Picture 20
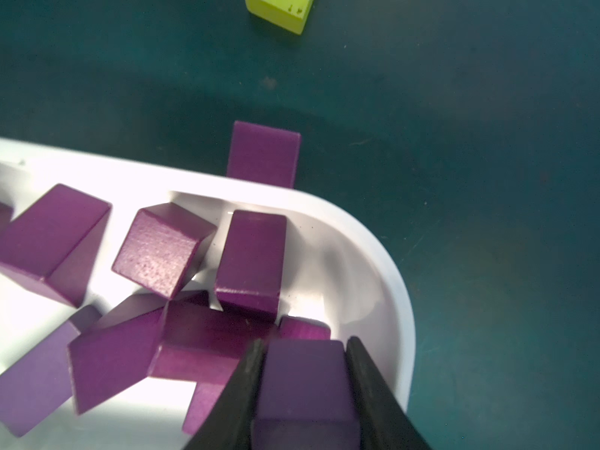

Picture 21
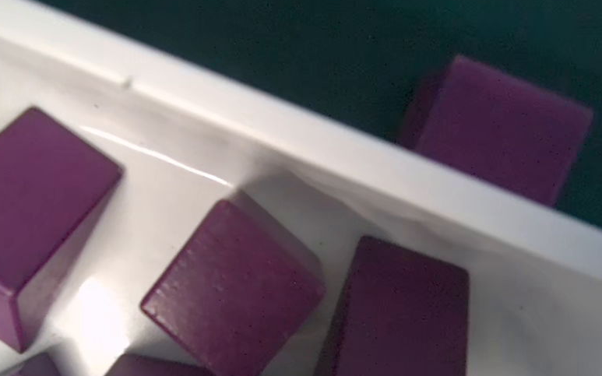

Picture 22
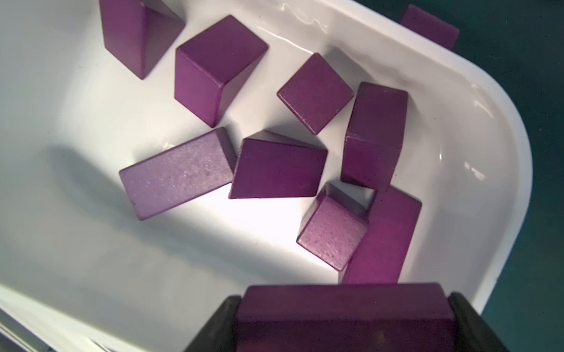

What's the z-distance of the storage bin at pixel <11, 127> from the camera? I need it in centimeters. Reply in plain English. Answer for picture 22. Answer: I'd say 19.2 cm.
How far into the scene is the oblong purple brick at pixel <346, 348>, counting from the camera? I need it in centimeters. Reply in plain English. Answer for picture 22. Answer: That's 8.2 cm.
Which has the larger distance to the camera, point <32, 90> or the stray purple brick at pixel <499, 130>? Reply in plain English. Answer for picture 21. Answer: Point <32, 90>, it's more distant.
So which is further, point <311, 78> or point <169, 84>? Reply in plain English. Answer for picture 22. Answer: point <169, 84>
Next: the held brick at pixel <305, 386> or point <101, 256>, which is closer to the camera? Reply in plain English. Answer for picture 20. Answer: Going with the held brick at pixel <305, 386>.
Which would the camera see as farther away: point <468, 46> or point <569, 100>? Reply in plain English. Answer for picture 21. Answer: Probably point <468, 46>.
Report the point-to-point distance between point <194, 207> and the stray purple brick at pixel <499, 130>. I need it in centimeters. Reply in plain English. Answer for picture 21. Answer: Best guess: 7.3 cm.
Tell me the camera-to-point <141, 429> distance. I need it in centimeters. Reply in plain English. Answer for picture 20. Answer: That's 14.7 cm.
